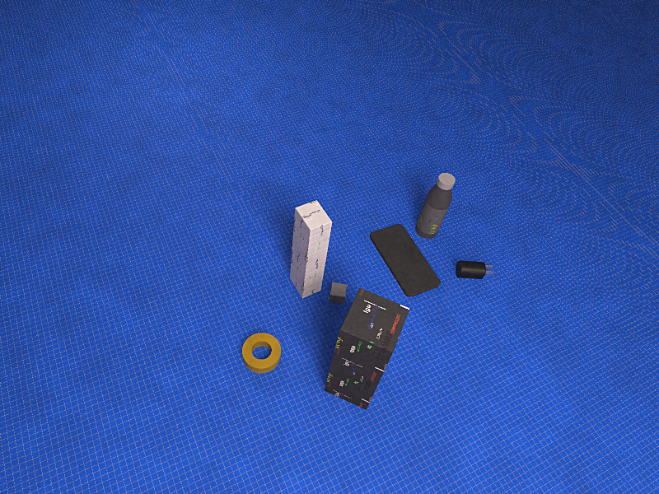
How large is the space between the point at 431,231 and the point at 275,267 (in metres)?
0.309

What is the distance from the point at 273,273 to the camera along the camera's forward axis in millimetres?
939

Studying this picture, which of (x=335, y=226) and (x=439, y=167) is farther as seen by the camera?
(x=439, y=167)

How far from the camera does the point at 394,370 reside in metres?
0.852

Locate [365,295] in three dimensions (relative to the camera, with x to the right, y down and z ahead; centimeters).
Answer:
(4.7, 6.4, 68.5)

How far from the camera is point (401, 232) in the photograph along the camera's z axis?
1016 millimetres

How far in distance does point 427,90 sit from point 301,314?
0.726 meters

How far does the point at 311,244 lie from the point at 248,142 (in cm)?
44.0

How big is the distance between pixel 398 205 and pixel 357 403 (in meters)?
0.435

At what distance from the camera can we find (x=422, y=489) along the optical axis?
74.6cm

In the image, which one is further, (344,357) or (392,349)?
(344,357)

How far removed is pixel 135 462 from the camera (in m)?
0.729

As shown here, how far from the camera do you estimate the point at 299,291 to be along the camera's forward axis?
35.93 inches

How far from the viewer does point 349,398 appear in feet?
2.619

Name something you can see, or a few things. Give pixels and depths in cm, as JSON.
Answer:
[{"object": "box", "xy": [365, 347], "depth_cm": 65.8}, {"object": "plug", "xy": [472, 269], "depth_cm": 95.3}]

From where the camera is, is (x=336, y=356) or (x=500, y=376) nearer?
(x=336, y=356)

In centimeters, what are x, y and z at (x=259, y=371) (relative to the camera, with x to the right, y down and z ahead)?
(-11.0, 19.7, 82.0)

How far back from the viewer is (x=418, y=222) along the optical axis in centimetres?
101.2
